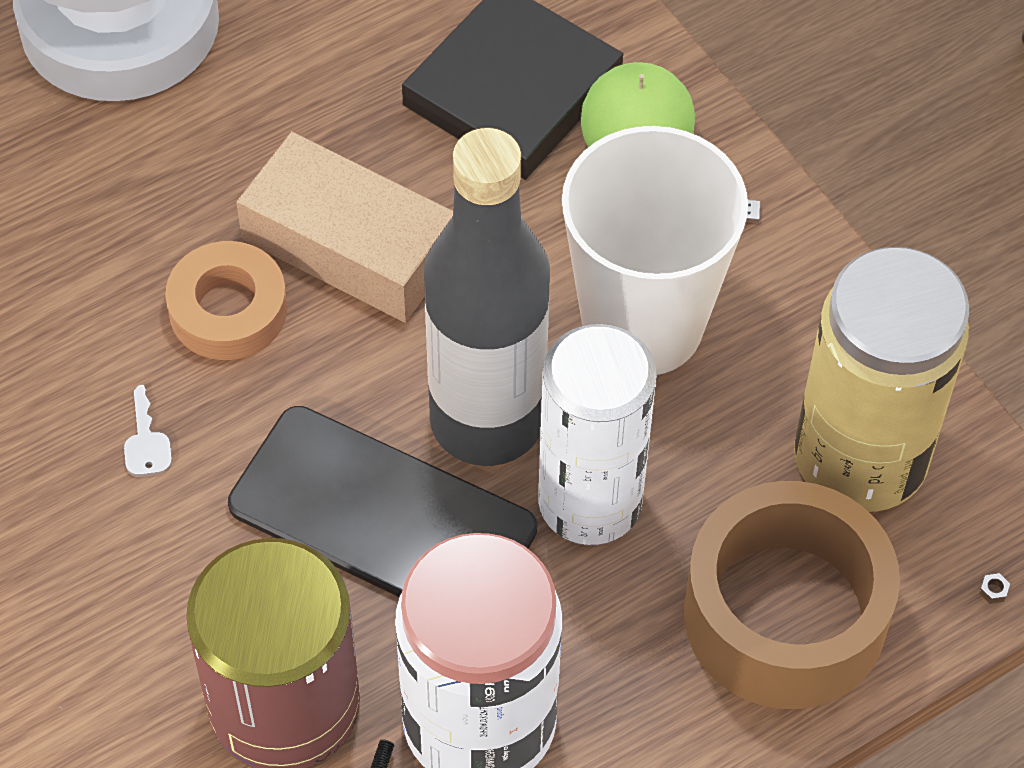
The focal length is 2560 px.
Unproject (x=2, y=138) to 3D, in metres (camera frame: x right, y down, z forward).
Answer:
(-0.283, -0.136, 1.420)

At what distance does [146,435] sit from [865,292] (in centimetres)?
38.2

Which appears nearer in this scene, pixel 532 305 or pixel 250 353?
pixel 532 305

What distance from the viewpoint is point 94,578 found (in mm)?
1282

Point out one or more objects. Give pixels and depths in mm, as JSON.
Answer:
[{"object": "can", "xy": [595, 433], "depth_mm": 1191}, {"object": "nut", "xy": [995, 581], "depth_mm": 1282}]

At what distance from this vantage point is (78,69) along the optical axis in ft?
4.620

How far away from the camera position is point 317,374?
4.410ft

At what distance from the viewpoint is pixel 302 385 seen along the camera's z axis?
1.341 metres

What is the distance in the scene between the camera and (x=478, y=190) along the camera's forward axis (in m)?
1.132

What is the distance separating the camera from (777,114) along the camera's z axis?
245.1 cm

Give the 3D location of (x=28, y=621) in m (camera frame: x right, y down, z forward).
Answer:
(-0.240, 0.118, 1.270)

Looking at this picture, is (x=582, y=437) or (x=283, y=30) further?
(x=283, y=30)

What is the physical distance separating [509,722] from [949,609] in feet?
0.830

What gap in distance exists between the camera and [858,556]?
1256 mm

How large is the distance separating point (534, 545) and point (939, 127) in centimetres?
126.1

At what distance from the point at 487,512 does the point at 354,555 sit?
0.071 m

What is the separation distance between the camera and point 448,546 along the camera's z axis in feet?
3.750

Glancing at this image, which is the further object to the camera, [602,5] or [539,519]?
[602,5]
